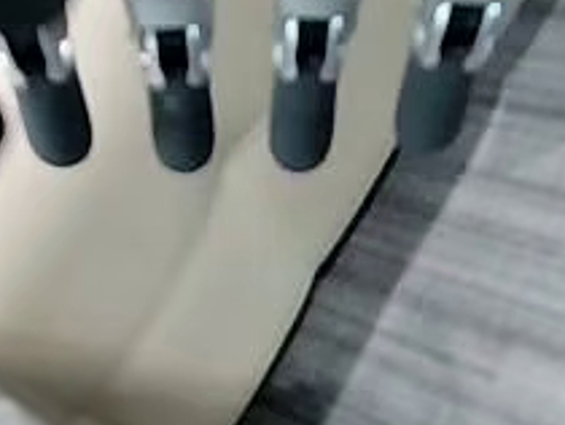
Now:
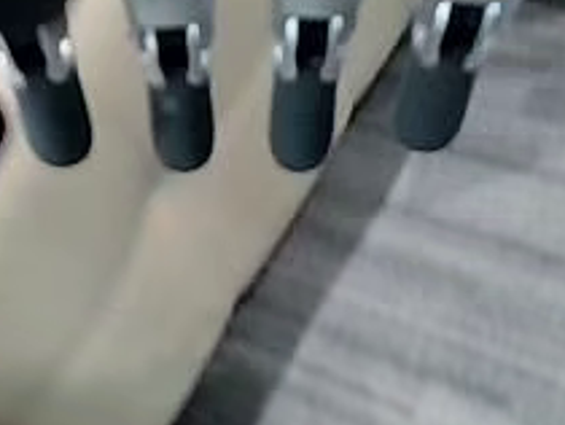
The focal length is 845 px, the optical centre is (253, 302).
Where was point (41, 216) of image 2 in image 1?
[111, 194]
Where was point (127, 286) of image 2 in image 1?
[200, 259]
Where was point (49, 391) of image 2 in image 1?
[129, 361]
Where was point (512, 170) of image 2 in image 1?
out of view
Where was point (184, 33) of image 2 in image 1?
on the gripper
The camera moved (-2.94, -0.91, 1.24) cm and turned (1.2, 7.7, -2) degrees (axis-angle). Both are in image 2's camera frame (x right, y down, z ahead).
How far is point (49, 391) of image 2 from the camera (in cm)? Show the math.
Same point in image 1: (129, 361)
Lens distortion: small
Corrected for the turn = (129, 361) rotated by (-1.2, -7.7, 2) degrees = (7, 374)
Parallax in x = 7 - 49 = -42 px
Pixels from centre = 7 - 253 = -246 px
Depth = (focal length * move right - pixels from centre * move ahead) / parallax = (845 * (-2.94) - (-246) * 1.24) / (-42) = (-2484.3 - (-305.04)) / (-42) = -2179.26 / (-42) = 51.9 cm
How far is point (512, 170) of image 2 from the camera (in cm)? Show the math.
Same point in image 1: out of view, so can't triangulate
Depth ≈ 70.3 cm
